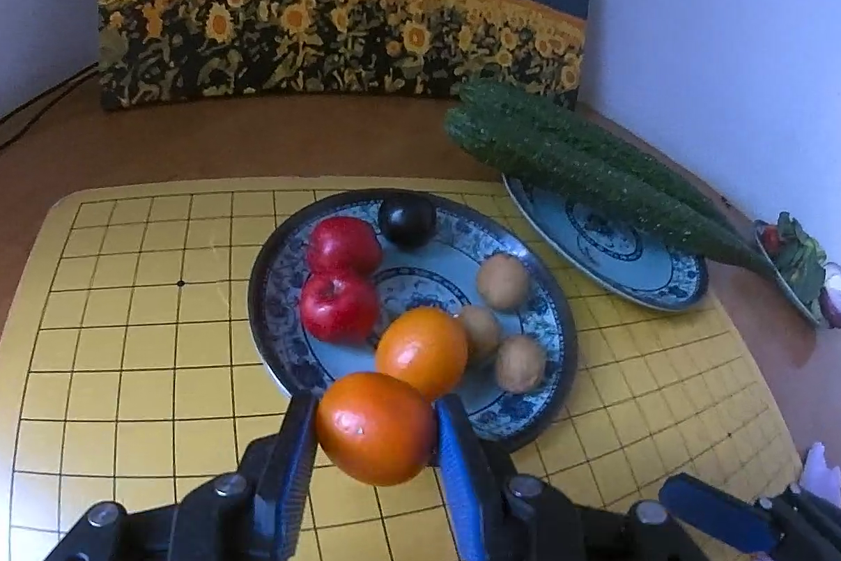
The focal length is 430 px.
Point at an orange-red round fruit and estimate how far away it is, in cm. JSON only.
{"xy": [376, 426], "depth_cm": 10.2}
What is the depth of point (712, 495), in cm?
10.9
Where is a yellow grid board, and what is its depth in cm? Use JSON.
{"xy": [132, 389], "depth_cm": 14.5}
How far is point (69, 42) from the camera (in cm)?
26.9
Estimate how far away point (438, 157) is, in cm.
29.9
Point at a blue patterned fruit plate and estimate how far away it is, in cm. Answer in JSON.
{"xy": [434, 275], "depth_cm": 20.7}
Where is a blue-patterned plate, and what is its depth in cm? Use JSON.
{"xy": [624, 260], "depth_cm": 24.9}
